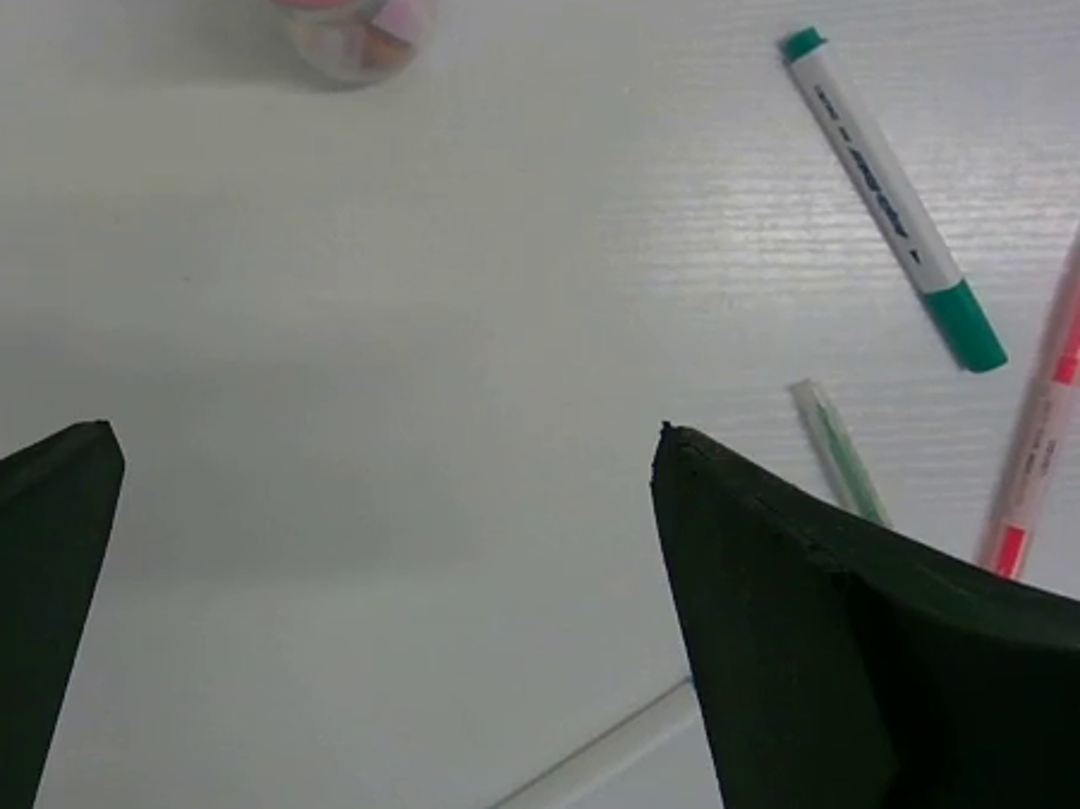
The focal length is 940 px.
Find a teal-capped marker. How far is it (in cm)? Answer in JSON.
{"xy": [858, 142], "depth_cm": 29.6}
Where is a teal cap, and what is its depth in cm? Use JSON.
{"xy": [954, 309], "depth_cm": 29.6}
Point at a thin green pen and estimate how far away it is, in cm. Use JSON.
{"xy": [827, 434], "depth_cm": 30.5}
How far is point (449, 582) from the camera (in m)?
0.321
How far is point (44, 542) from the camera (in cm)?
12.3
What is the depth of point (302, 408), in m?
0.320
